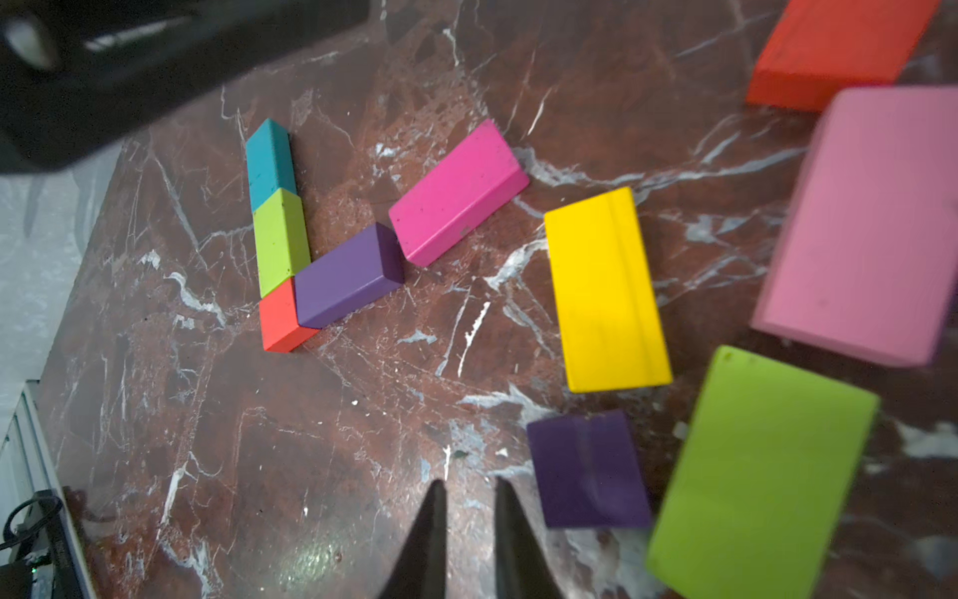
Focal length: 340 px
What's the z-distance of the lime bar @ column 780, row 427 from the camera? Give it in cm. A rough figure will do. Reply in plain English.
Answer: The lime bar @ column 780, row 427 has a depth from the camera of 8 centimetres.
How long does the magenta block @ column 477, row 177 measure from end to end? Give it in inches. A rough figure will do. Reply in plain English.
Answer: The length of the magenta block @ column 477, row 177 is about 2 inches.
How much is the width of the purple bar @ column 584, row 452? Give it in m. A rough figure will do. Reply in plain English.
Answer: A gripper closing on the purple bar @ column 584, row 452 needs an opening of about 0.03 metres.
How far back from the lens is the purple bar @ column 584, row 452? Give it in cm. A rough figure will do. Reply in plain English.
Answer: The distance from the camera to the purple bar @ column 584, row 452 is 10 centimetres.
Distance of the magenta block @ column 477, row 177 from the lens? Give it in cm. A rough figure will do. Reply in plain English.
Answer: The estimated depth of the magenta block @ column 477, row 177 from the camera is 14 centimetres.
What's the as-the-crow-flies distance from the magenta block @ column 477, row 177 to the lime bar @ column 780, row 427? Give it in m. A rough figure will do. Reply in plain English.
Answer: The direct distance between the magenta block @ column 477, row 177 and the lime bar @ column 780, row 427 works out to 0.12 metres.
